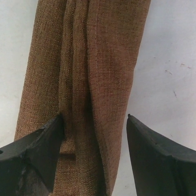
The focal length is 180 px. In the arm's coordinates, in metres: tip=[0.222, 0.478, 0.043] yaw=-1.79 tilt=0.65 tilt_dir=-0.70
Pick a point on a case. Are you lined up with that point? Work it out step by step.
Case: pixel (93, 49)
Spot straight below the gripper: (94, 117)
Gap right in the picture ≈ -0.002 m
Gap up in the picture ≈ 0.057 m
Picture right, in the arm's axes = (cos(yaw), sin(yaw)) = (cos(-1.79), sin(-1.79)) = (-0.217, -0.976)
Picture up, in the arm's axes = (-sin(yaw), cos(yaw)) = (0.976, -0.217)
Move = gap right · picture right + gap up · picture up = -0.002 · (-0.217, -0.976) + 0.057 · (0.976, -0.217) = (0.056, -0.010) m
Goal = tip + move = (0.222, 0.478) + (0.056, -0.010) = (0.278, 0.468) m
Length of the move = √(0.056² + (-0.010)²) = 0.057 m
Lined up (within 0.02 m)? 0.057 ≥ 0.02, so no
